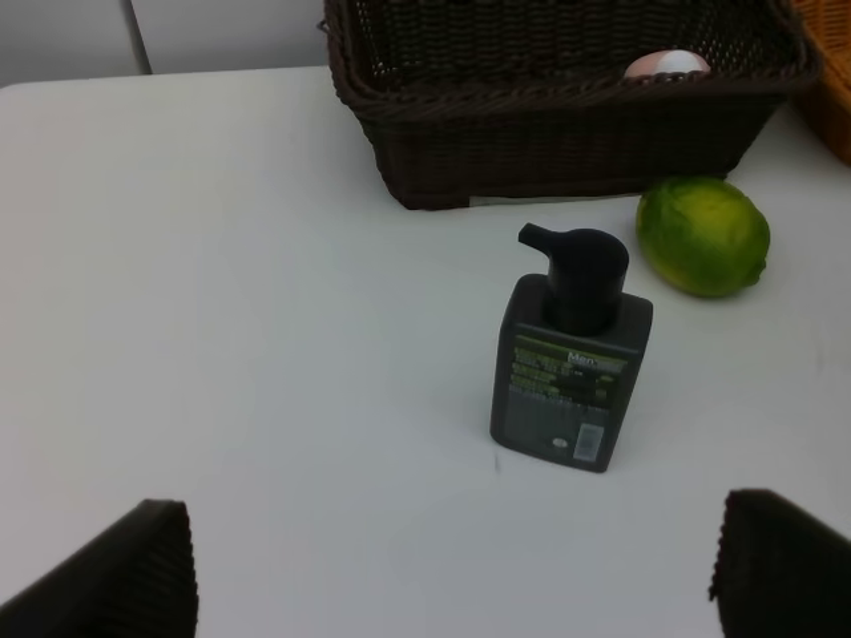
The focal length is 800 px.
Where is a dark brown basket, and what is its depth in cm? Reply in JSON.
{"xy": [559, 121], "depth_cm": 47.9}
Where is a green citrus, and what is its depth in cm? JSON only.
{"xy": [702, 238], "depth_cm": 46.1}
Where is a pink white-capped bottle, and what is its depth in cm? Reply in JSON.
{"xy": [668, 64], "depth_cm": 51.0}
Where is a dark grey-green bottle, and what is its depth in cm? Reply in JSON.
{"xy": [572, 358], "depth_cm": 35.2}
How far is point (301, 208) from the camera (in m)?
0.538
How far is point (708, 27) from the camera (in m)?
0.599
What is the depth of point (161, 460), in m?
0.415
